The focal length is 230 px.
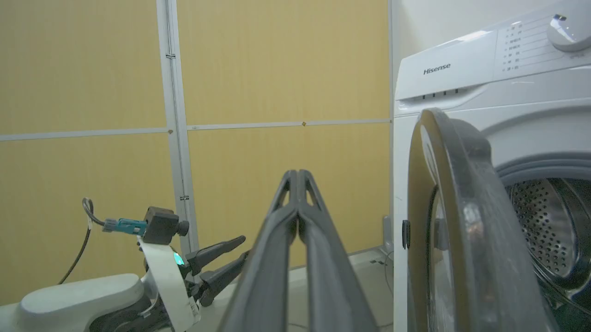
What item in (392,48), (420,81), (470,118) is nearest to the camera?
(470,118)

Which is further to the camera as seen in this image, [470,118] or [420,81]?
[420,81]

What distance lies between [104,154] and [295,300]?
3.150 feet

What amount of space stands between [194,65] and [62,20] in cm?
44.8

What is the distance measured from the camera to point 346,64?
3.493 ft

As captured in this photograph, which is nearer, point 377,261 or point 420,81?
point 420,81

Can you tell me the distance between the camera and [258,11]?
2.974 feet

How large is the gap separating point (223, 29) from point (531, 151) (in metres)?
0.981

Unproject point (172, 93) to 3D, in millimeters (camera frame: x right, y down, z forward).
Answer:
(-462, -273, 854)

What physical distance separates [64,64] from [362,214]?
1.392 m

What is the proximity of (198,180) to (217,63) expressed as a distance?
1.550 ft

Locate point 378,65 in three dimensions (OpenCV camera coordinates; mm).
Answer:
(419, -501, 1122)

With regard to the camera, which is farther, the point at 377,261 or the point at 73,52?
the point at 377,261

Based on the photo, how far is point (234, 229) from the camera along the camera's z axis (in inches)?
39.14

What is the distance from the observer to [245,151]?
964 mm

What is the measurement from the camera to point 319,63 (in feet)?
3.343

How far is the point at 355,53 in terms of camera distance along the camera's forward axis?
1.073 metres

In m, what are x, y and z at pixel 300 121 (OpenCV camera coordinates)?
(0.027, -0.198, 1.026)

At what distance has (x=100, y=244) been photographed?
0.838 m

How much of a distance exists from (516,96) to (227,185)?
90.3 centimetres

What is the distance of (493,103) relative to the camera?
0.349 meters

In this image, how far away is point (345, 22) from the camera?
103.6cm

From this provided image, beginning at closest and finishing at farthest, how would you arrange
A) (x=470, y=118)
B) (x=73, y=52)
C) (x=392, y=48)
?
(x=470, y=118) → (x=73, y=52) → (x=392, y=48)
